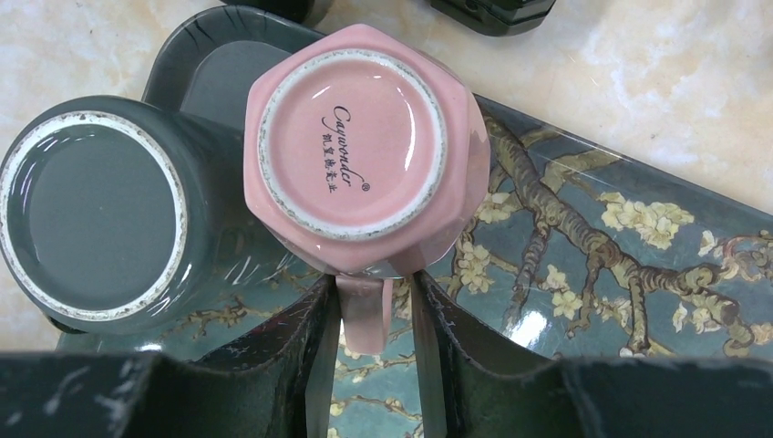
- If someone pokes the left side of the dark mug at (132, 234) from the camera's perspective, does it slide farther or closer with respect to the pink mug at (368, 152)?
- closer
- Holding the gripper still, which way must the dark mug at (132, 234) be shifted, right or left as the camera sees it, to end up at the gripper?
- right
- Suppose you stand behind the camera facing the same way. Which shoulder, right or left, is the tray at (607, 260) closer to?
- right
